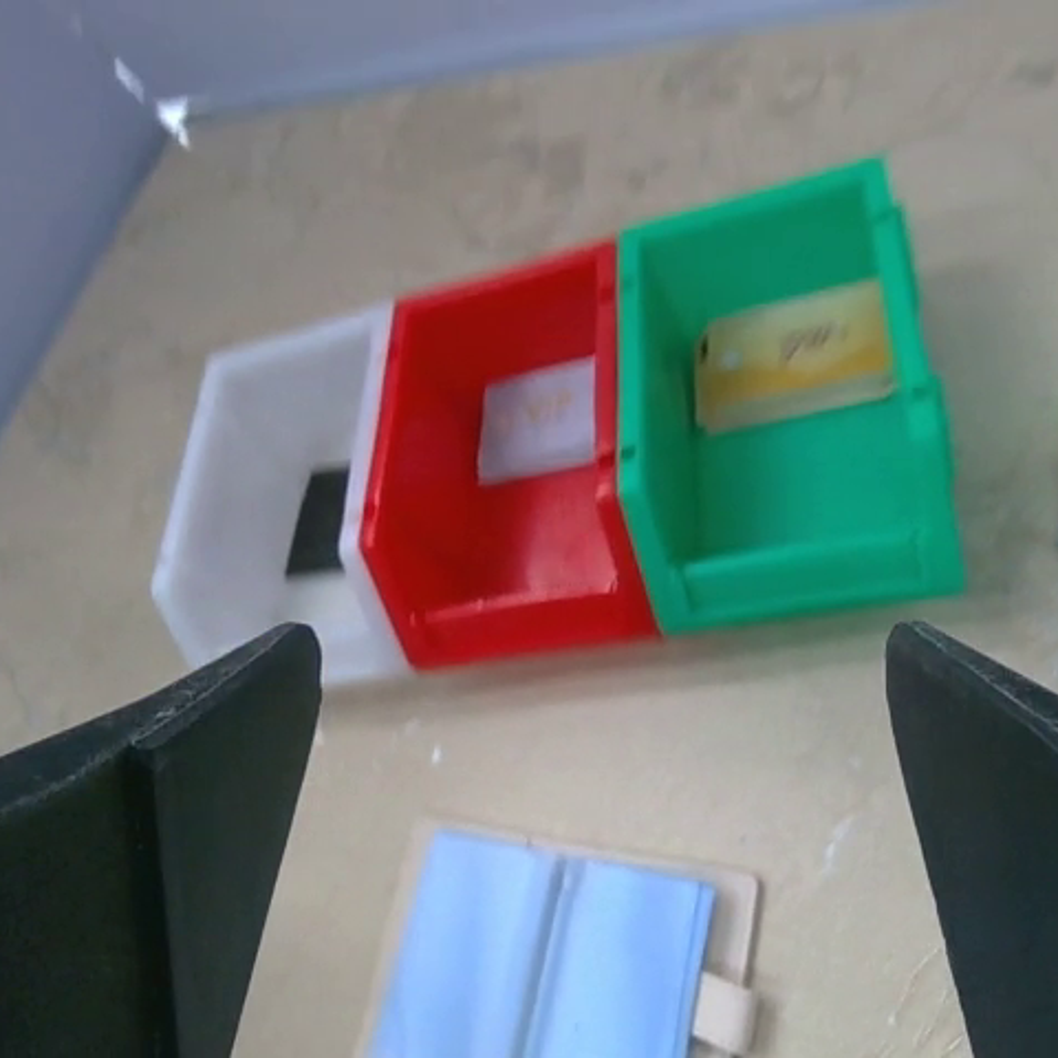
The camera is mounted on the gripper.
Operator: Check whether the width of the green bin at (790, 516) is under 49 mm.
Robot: No
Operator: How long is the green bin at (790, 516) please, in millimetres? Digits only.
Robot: 182
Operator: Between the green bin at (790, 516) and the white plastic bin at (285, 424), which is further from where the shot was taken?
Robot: white plastic bin
